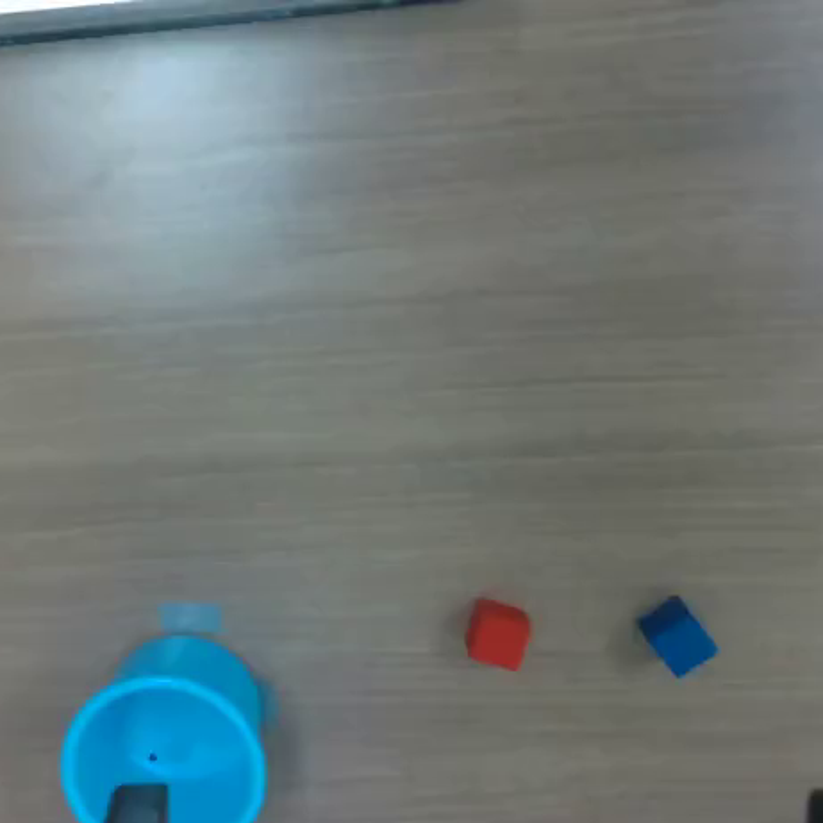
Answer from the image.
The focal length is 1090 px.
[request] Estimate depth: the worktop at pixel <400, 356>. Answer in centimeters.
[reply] Approx. 54.9 cm.
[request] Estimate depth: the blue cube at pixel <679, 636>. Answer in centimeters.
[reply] Approx. 54.1 cm.
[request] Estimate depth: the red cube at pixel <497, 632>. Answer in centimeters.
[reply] Approx. 54.9 cm.
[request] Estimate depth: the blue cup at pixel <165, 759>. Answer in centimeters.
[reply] Approx. 60.0 cm.
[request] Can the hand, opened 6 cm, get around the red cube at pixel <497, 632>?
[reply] Yep.
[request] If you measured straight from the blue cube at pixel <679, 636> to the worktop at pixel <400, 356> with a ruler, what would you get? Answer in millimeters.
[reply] Approx. 194 mm.
